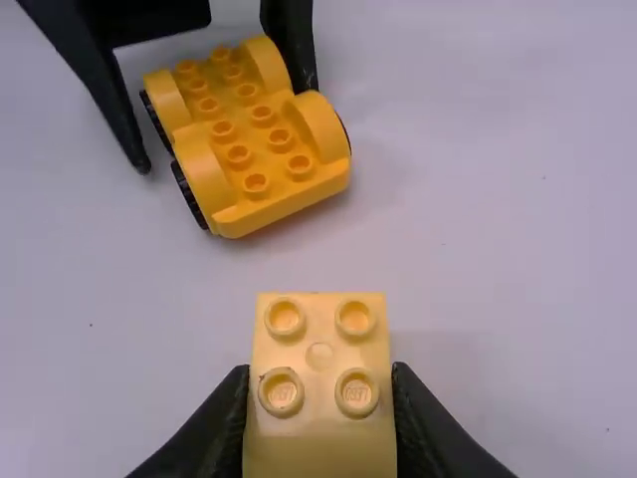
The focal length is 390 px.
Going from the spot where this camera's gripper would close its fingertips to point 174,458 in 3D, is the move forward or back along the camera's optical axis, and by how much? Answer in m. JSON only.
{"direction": "back", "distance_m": 0.039}

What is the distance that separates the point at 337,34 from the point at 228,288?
168 mm

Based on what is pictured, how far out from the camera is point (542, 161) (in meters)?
0.158

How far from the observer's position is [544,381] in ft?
0.362

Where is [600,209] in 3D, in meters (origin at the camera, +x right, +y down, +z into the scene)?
(0.104, -0.013, 0.143)

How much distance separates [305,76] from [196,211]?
73mm

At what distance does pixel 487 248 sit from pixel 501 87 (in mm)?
96

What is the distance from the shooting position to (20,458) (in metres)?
0.108

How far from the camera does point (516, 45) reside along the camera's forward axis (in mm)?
206

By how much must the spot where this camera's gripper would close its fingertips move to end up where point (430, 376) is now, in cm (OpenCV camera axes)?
(3.2, 0.4, 1.8)

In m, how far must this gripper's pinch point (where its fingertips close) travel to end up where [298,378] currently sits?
0.013

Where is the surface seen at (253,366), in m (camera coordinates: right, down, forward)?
(-0.015, 0.028, 0.089)

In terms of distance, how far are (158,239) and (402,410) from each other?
0.112 m

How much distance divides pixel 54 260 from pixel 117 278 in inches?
1.16

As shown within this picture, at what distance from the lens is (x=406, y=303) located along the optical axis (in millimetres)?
127

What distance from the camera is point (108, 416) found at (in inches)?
4.45

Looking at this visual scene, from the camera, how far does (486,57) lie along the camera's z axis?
0.663 feet

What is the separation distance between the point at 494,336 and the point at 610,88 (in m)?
0.145

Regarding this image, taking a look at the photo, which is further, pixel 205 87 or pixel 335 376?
pixel 205 87

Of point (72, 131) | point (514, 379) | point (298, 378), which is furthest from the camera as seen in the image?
point (72, 131)

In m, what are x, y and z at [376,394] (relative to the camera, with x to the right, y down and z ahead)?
(0.012, 0.032, 0.082)

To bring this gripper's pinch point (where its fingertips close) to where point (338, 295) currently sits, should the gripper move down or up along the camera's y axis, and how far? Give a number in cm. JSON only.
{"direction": "up", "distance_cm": 2.2}

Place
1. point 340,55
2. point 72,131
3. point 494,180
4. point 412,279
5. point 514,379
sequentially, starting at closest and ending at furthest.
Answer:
point 514,379 → point 412,279 → point 494,180 → point 72,131 → point 340,55

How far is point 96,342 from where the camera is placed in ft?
0.415

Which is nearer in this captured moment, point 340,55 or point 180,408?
point 180,408

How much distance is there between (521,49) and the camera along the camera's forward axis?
20.4 cm

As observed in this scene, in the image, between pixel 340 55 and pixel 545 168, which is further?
pixel 340 55
